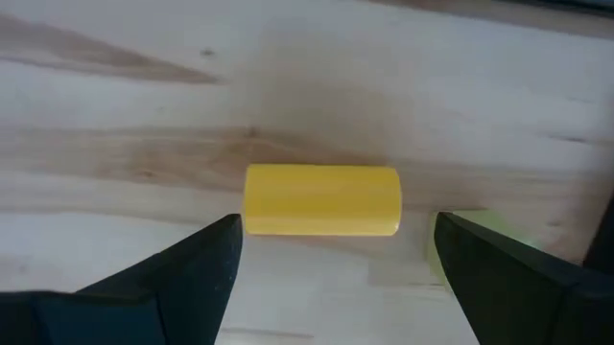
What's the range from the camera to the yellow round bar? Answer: I'd say 118 millimeters.
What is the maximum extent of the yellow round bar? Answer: Maybe 60 millimeters.
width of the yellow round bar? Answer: It measures about 28 millimeters.
